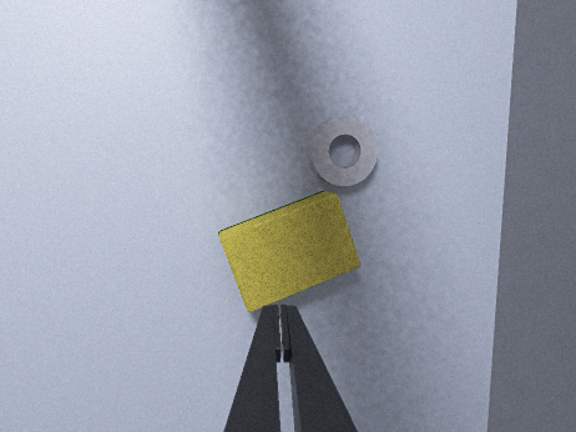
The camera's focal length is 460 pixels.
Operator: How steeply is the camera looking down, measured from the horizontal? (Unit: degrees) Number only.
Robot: 75
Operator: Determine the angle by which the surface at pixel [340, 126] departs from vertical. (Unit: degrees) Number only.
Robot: 90
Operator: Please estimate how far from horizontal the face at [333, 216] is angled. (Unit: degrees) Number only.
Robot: 0
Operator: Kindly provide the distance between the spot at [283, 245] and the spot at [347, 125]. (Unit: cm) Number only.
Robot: 12.8
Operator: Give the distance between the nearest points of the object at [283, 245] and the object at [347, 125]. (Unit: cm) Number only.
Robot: 0.8
